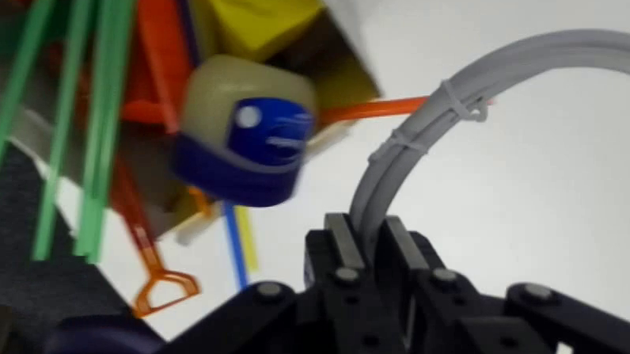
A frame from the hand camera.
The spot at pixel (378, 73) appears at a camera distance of 15 in.
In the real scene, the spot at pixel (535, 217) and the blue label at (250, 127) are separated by 13 in, point to point.
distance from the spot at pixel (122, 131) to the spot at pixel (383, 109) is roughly 6 in
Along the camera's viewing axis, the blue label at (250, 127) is 10 in out.
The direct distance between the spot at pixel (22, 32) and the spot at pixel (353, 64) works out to 7 in.
